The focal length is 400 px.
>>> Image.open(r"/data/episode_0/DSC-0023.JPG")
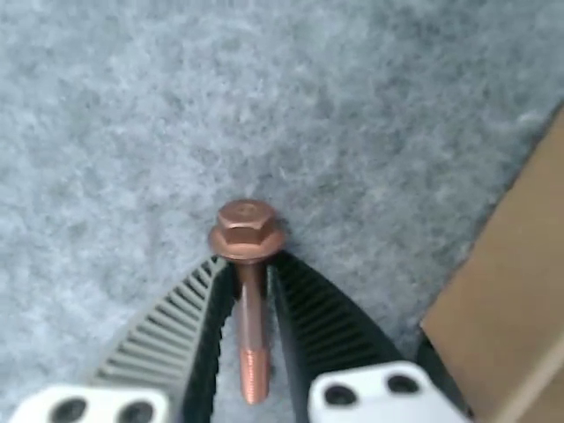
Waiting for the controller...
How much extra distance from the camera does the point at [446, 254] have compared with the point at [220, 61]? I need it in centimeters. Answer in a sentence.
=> The extra depth of the point at [446, 254] over the point at [220, 61] is 2.9 cm.
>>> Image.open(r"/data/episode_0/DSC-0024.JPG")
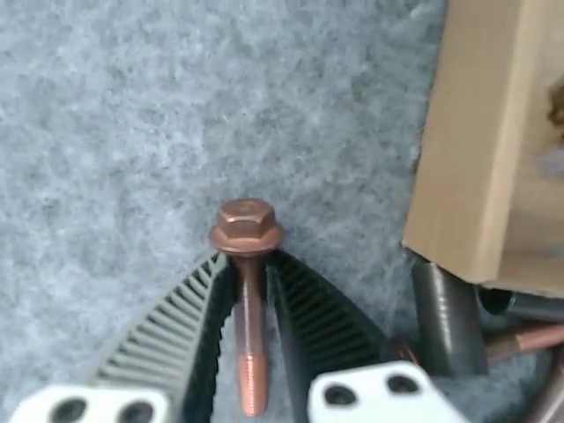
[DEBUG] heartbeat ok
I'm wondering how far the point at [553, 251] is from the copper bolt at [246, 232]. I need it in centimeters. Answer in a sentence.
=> From the copper bolt at [246, 232] to the point at [553, 251] it is 10.4 cm.
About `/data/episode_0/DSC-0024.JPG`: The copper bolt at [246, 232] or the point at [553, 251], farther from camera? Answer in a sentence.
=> From the camera's viewpoint, the farther of the copper bolt at [246, 232] and the point at [553, 251] is the point at [553, 251].
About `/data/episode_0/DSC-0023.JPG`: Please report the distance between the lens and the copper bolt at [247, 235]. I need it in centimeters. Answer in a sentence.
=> The copper bolt at [247, 235] lies at roughly 10.2 cm from the camera.
